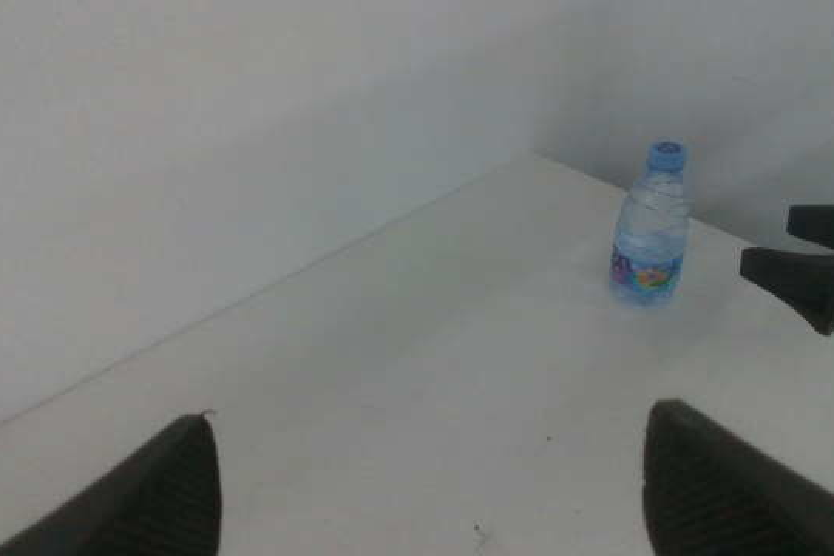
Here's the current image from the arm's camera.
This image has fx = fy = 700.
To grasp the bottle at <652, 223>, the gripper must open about 6 cm.
